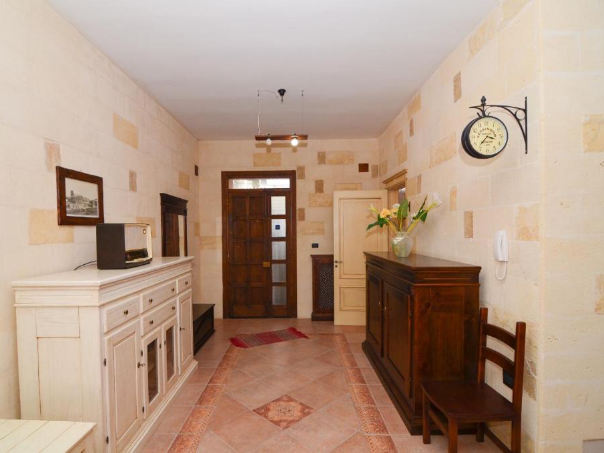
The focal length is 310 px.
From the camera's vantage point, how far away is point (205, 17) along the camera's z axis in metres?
2.19

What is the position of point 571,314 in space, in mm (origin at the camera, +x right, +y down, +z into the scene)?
(1530, 501, 1804)

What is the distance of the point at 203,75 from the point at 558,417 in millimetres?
3788

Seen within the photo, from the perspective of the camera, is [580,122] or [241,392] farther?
[241,392]

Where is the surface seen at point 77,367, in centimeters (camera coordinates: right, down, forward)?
(-126, 79, 166)

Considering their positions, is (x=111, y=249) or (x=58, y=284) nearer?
(x=58, y=284)

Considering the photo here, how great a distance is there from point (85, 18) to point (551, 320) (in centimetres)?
364

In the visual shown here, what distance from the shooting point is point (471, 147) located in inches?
78.0

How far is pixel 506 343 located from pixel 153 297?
8.17 ft

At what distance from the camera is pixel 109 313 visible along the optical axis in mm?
1766

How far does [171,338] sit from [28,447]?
1.45 metres

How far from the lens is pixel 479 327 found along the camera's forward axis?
229cm

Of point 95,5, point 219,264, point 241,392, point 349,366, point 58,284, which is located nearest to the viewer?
point 58,284

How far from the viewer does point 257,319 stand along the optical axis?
17.3 feet

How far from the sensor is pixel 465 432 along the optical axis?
7.55ft

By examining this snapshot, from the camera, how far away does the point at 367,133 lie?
5098mm

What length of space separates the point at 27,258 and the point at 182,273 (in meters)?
1.33

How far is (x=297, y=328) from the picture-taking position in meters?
4.80

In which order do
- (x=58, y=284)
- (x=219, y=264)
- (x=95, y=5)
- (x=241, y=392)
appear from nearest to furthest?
(x=58, y=284) → (x=95, y=5) → (x=241, y=392) → (x=219, y=264)

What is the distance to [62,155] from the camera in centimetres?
209

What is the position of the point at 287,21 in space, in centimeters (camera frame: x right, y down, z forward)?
(-11, -153, 227)

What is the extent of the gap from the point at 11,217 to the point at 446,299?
2.88 metres
